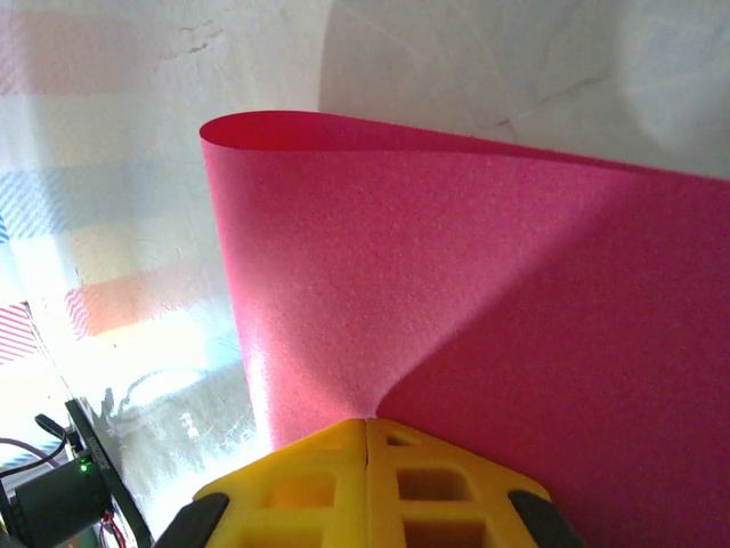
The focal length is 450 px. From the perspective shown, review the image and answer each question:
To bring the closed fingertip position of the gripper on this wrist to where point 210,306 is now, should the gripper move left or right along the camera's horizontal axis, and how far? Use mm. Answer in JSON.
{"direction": "left", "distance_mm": 48}

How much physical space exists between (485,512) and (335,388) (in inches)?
1.61

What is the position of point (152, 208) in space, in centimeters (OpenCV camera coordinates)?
(-7.2, -2.3, 15.4)

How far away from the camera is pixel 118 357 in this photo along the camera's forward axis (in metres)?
0.257

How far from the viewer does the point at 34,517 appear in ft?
1.211

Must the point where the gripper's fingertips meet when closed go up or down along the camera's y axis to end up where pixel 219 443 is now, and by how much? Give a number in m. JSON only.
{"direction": "down", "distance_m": 0.028}

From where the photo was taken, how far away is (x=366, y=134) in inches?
2.75

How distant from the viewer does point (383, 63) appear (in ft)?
0.223

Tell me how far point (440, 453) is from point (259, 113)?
70 millimetres

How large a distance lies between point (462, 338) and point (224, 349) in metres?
0.095

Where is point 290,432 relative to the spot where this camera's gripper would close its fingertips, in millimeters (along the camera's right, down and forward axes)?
(-19, 4, 19)

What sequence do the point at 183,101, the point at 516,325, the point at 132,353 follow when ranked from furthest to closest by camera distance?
the point at 132,353 > the point at 183,101 > the point at 516,325

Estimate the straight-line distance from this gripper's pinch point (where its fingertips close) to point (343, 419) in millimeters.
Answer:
7

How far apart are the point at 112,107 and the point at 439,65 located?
141mm

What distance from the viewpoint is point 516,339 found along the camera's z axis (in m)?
0.061

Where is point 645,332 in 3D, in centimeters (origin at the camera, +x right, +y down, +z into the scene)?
(3.2, 0.6, 5.0)

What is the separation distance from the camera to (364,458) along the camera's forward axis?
73 millimetres

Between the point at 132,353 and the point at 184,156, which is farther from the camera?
the point at 132,353

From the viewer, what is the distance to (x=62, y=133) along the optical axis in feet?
0.707

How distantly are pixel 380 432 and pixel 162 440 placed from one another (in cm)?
19.4

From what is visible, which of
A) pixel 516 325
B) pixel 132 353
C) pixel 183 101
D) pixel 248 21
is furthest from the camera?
pixel 132 353

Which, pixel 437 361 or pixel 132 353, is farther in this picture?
pixel 132 353

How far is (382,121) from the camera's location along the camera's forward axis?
0.233ft

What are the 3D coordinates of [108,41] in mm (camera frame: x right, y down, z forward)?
(-81, -76, 144)

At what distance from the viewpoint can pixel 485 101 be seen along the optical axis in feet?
0.190

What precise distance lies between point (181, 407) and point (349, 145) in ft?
0.530
